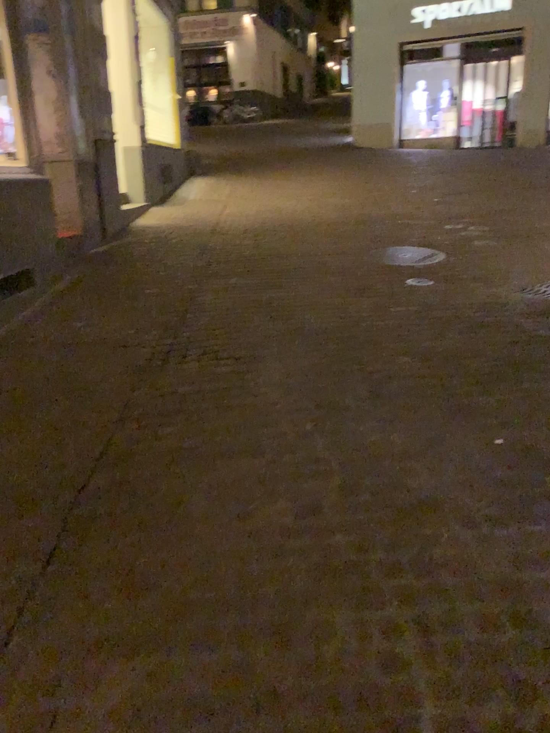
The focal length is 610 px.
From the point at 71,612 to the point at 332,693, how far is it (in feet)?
2.56

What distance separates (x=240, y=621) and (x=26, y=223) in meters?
3.77

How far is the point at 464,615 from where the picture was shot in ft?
5.54

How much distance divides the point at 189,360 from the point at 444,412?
4.76 feet

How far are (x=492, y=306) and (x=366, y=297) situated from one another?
87 cm

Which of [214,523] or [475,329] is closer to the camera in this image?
[214,523]

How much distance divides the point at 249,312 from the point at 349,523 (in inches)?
92.5

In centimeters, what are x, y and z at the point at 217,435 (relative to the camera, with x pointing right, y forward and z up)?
(-25, 267, -34)

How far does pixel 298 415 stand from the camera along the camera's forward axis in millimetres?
2803

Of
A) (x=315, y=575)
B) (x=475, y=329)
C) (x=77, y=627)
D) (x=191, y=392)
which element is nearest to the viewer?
(x=77, y=627)

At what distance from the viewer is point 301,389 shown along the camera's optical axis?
3049mm

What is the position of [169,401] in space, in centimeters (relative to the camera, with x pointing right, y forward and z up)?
(-52, 300, -21)

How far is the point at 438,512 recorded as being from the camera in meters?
2.12

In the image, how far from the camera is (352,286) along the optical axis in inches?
185

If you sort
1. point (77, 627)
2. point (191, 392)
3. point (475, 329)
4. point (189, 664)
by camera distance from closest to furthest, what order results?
point (189, 664)
point (77, 627)
point (191, 392)
point (475, 329)

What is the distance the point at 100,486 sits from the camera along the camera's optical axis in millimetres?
2332

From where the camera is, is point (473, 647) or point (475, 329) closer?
point (473, 647)

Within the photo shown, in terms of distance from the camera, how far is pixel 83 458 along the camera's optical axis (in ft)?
8.29

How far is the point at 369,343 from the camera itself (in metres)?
3.58

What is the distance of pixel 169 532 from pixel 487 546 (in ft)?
3.44

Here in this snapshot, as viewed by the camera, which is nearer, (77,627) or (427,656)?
(427,656)

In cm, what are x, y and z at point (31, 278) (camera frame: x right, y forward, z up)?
(-189, 473, 63)

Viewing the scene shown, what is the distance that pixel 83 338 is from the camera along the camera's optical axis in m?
3.79
